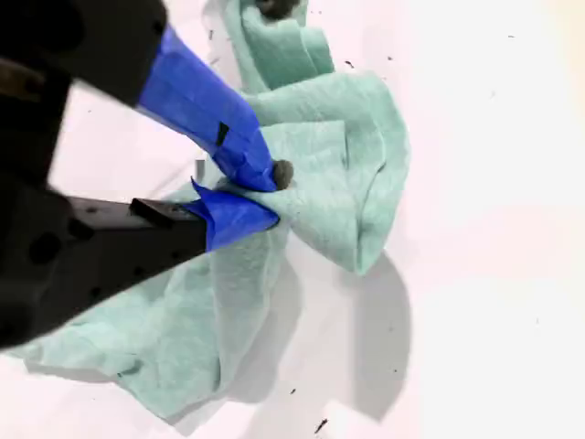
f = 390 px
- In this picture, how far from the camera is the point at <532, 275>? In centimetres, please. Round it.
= 18
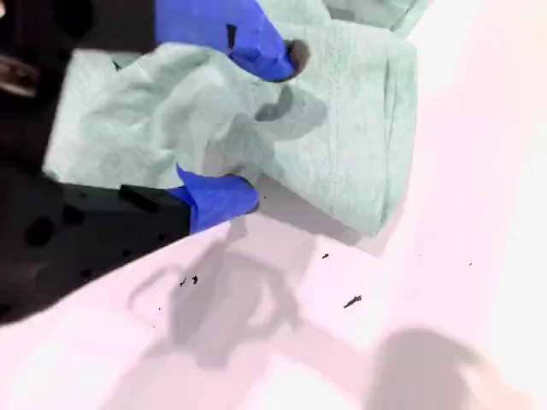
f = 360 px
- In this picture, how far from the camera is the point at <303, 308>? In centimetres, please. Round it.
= 16
